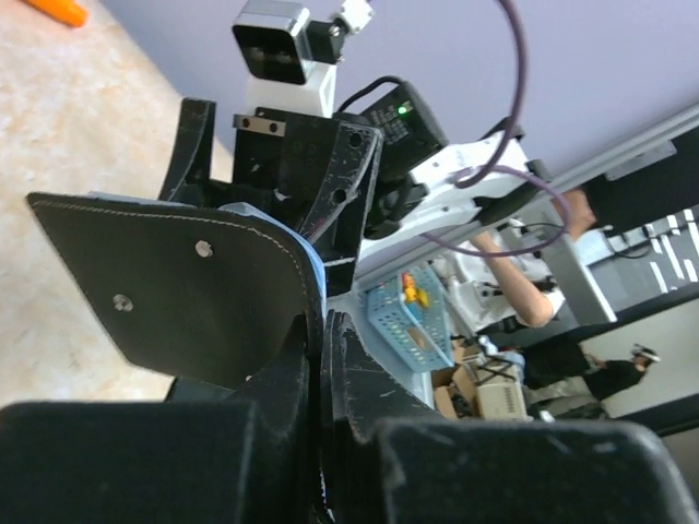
Is the spot at x=584, y=412 nearer the camera than the spot at x=406, y=144 is? Return a boolean. false
Need depth of the spot at x=36, y=392 from the camera. I need it in inches. Round it. 14 inches
What depth does the camera see the spot at x=674, y=347 at, in inches? Round it. 163 inches
Can you tell if the spot at x=485, y=358 is more than 200 inches away from the camera? Return a boolean. false
